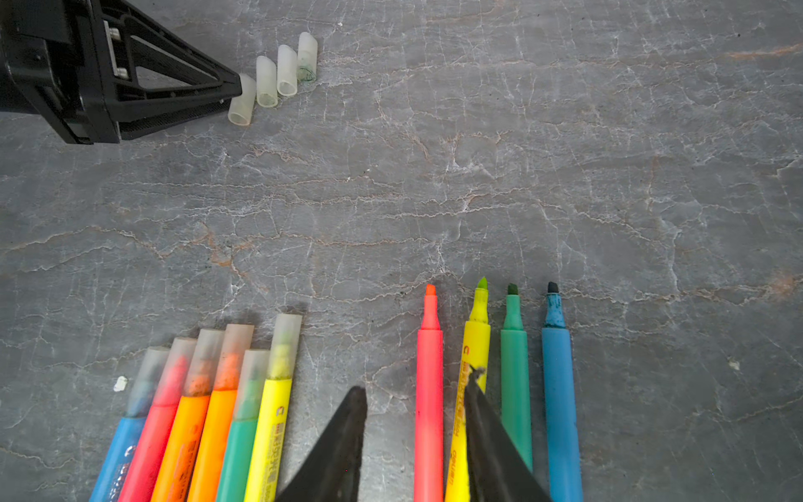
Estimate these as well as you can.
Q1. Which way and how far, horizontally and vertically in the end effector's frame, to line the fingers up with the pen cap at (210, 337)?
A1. 0.123 m to the left and 0.042 m down

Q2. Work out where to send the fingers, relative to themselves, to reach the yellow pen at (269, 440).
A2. 0.077 m to the left, 0.075 m down and 0.032 m forward

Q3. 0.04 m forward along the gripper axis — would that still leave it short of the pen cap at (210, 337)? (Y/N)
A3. Y

